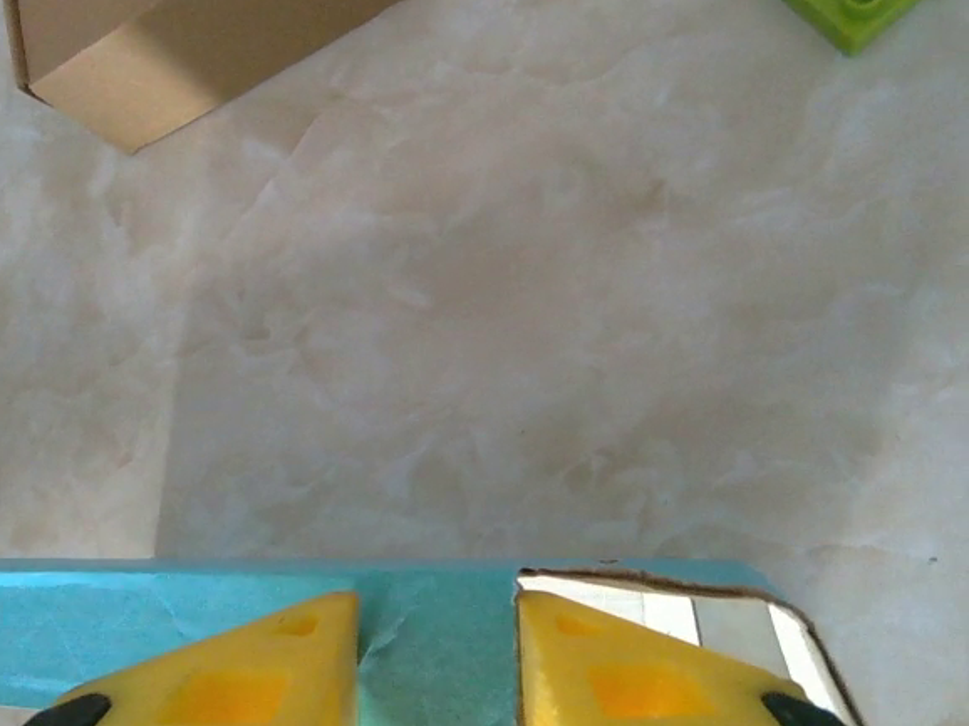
What's the sideways direction that gets the gripper clear of the box at x=133, y=51?
=> right
Judging by the picture, is the gripper right of the green toy brick at x=852, y=2 or left of it?
=> left
